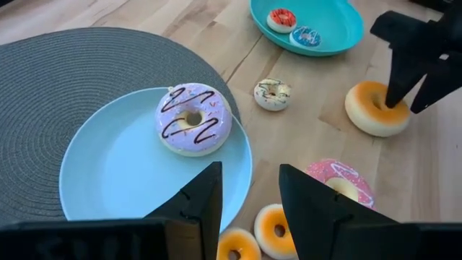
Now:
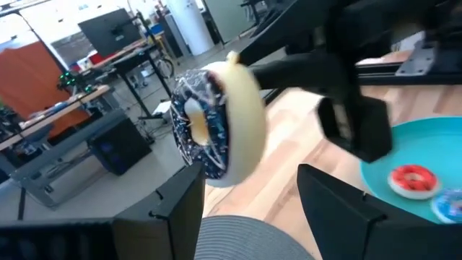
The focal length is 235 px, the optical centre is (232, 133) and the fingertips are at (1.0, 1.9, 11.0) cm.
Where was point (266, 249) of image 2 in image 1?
[163, 55]
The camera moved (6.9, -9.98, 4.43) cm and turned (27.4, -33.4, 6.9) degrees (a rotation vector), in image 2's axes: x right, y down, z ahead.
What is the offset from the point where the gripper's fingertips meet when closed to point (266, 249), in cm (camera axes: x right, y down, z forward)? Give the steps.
Match in image 1: (163, 55)
Lens distortion: small
With the camera's turn undone = (163, 55) rotated by (-27.4, 33.4, -6.9) degrees = (305, 173)
Shift in y = 173 - 249 = -76 px
Pixels from centre = 173 - 133 = 40 px
Depth = (focal length * move down - pixels from centre * move ahead) / shift = (235 * (-9.98) - 40 * 4.43) / (-76) = (-2345.3 - 177.2) / (-76) = -2522.5 / (-76) = 33.2 cm
Right of the camera ≈ 4.7 cm
Down from the camera ≈ 16.6 cm
Offset = (right, down, depth) - fingertips = (4.7, 16.6, 33.2) - (1.0, 1.9, 11.0) = (3.7, 14.7, 22.2) cm
Between the fingers? no
